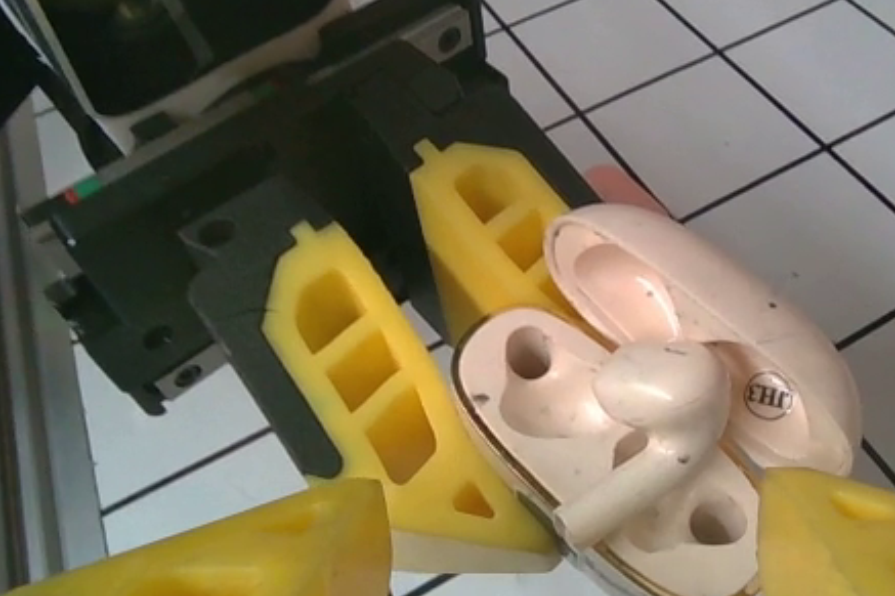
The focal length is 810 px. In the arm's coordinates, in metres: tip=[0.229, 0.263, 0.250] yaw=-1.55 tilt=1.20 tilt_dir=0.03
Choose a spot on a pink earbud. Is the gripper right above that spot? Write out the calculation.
Pink earbud: pixel (664, 402)
Where the gripper would land: (575, 551)
Offset right in the image ≈ 0.012 m
Offset up in the image ≈ 0.015 m
Image right, in the arm's axes = (cos(yaw), sin(yaw)) = (cos(-1.55), sin(-1.55)) = (0.021, -1.000)
Image up, in the arm's axes = (-sin(yaw), cos(yaw)) = (1.000, 0.021)
Move = offset right × image right + offset up × image up = 0.012 × (0.021, -1.000) + 0.015 × (1.000, 0.021) = (0.015, -0.012) m
Target = tip + move = (0.229, 0.263) + (0.015, -0.012) = (0.244, 0.251) m
Length of the move = √(0.015² + (-0.012)²) = 0.019 m
Lined up (within 0.02 m)? 0.019 < 0.02, so yes
